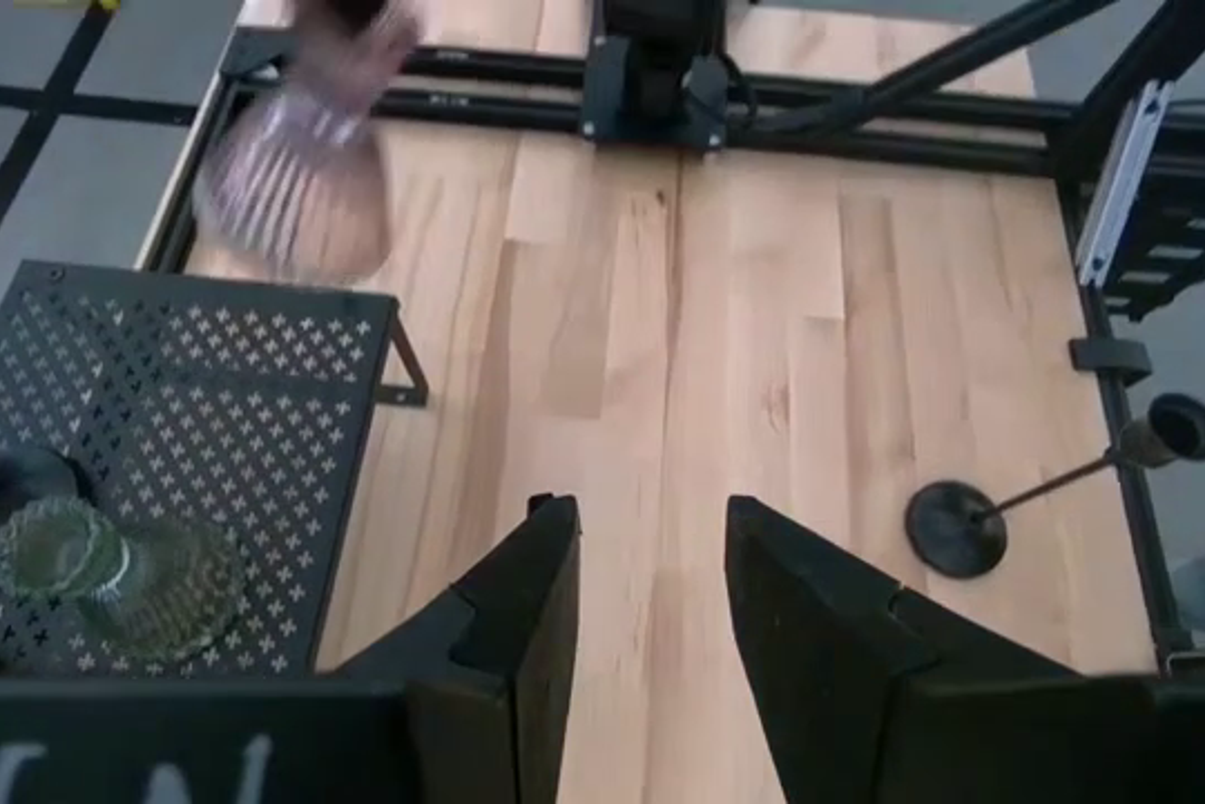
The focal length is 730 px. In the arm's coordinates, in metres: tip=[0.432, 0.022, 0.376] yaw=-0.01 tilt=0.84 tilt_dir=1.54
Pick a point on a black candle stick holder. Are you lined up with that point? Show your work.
Black candle stick holder: pixel (27, 476)
Going straight down, the gripper lands at: (598, 732)
Offset right in the picture ≈ -0.280 m
Offset up in the picture ≈ 0.101 m
Picture right, in the arm's axes = (cos(yaw), sin(yaw)) = (cos(-0.01), sin(-0.01)) = (1.000, -0.010)
Picture up, in the arm's axes = (-sin(yaw), cos(yaw)) = (0.010, 1.000)
Move = offset right · picture right + offset up · picture up = -0.280 · (1.000, -0.010) + 0.101 · (0.010, 1.000) = (-0.279, 0.104) m
Target = tip + move = (0.432, 0.022) + (-0.279, 0.104) = (0.153, 0.126) m
Length of the move = √((-0.279)² + 0.104²) = 0.298 m
Lined up (within 0.02 m)? 0.298 ≥ 0.02, so no
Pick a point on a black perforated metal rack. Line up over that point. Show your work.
Black perforated metal rack: pixel (195, 380)
Going straight down, the gripper lands at: (598, 732)
Offset right in the picture ≈ -0.220 m
Offset up in the picture ≈ 0.163 m
Picture right, in the arm's axes = (cos(yaw), sin(yaw)) = (cos(-0.01), sin(-0.01)) = (1.000, -0.010)
Picture up, in the arm's axes = (-sin(yaw), cos(yaw)) = (0.010, 1.000)
Move = offset right · picture right + offset up · picture up = -0.220 · (1.000, -0.010) + 0.163 · (0.010, 1.000) = (-0.218, 0.165) m
Target = tip + move = (0.432, 0.022) + (-0.218, 0.165) = (0.214, 0.187) m
Length of the move = √((-0.218)² + 0.165²) = 0.273 m
Lined up already (within 0.02 m)? 0.273 ≥ 0.02, so no
